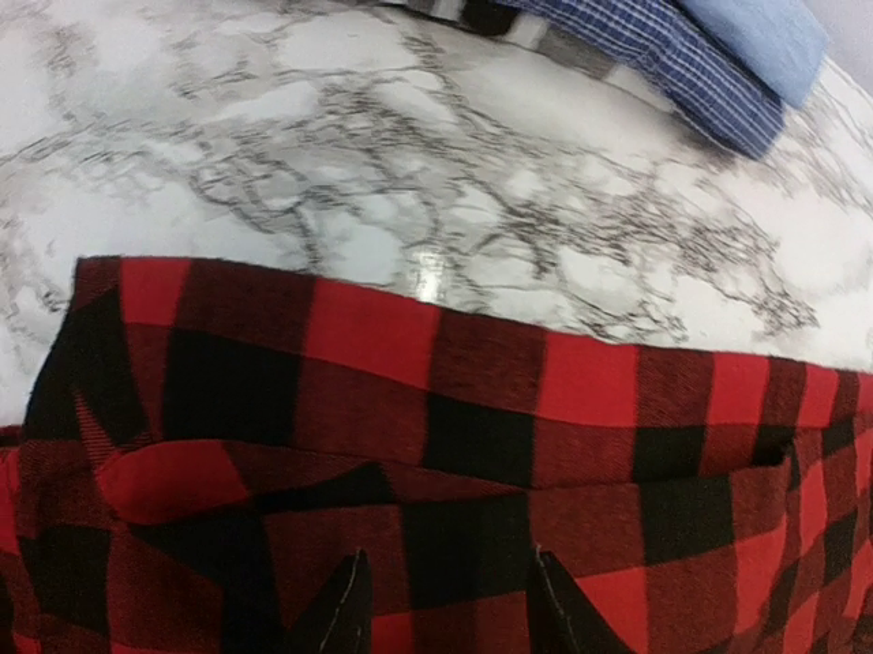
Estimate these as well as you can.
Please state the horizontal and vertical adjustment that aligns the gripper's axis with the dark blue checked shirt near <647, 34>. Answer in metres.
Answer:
right by 0.080 m; up by 0.137 m
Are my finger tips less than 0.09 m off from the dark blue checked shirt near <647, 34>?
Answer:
no
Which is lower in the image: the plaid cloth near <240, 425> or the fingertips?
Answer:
the fingertips
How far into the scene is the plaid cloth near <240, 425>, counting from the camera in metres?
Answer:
0.114 m
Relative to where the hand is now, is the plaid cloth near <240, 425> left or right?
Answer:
left
